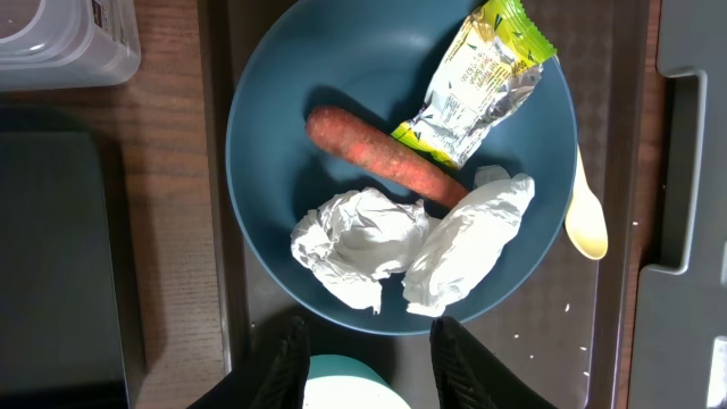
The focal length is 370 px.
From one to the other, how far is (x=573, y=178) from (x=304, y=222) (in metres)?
0.162

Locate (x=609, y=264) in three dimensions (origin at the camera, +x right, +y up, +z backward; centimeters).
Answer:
(19.3, -4.7, -29.0)

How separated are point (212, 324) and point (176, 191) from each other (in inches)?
3.51

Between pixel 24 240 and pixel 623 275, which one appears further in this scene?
pixel 623 275

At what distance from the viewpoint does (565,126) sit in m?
0.222

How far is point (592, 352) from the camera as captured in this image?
0.305 metres

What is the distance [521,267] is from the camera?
0.230 meters

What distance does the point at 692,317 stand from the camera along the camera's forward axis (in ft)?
0.888

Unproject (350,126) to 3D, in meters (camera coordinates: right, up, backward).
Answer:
(-0.009, 0.045, -0.212)

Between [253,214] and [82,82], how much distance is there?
112mm

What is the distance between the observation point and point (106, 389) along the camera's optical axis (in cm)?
23.0

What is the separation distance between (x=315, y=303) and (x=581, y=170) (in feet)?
0.697

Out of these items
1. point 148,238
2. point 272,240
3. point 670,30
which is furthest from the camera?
point 670,30

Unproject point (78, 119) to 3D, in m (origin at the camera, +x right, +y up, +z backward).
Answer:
(-0.165, 0.049, -0.209)

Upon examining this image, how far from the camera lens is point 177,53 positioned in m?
0.216

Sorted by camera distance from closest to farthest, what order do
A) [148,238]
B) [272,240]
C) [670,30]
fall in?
1. [272,240]
2. [148,238]
3. [670,30]

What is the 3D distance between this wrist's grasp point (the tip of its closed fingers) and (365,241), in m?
0.126

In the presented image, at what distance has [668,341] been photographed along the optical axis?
288 millimetres

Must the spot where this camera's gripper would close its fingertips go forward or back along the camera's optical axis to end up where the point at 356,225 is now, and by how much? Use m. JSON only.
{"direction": "forward", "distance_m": 0.125}

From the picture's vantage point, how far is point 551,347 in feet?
0.971

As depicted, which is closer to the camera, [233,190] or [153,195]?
[233,190]

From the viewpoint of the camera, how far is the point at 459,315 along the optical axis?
8.65 inches

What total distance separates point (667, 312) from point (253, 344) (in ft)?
1.033

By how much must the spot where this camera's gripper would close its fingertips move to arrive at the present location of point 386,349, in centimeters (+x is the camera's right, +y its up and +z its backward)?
(1.6, -7.1, -17.2)

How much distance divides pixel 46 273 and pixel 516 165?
0.300m

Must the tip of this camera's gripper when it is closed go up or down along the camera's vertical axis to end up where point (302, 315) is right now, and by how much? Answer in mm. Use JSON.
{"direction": "down", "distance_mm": 41}

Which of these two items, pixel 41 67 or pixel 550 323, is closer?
pixel 41 67
